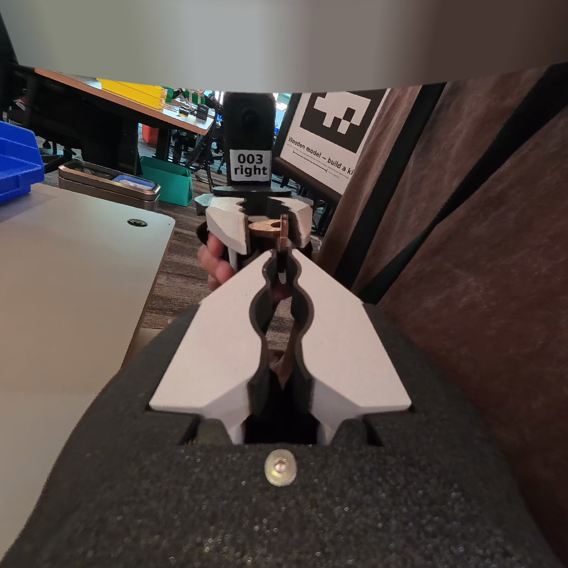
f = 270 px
- measured depth of the grey table at column 51, row 290 (centimeters): 32
- depth to pixel column 230, row 138 (centimeters): 24
- line length the grey table at column 51, row 290 to pixel column 217, row 183 (centimeters): 334
